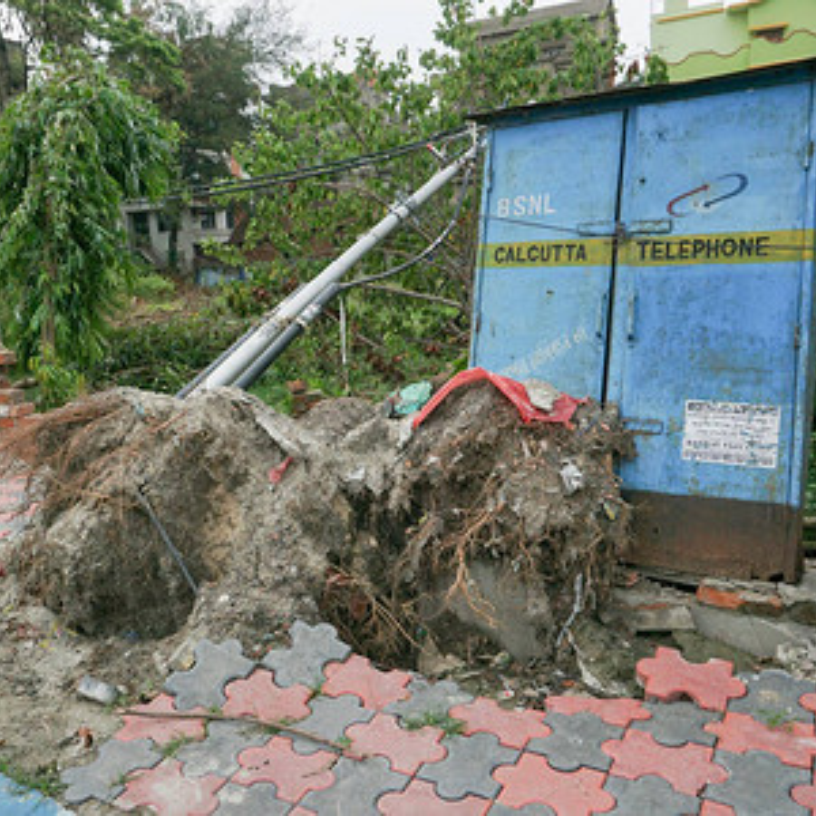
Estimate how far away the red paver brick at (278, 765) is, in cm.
231.1
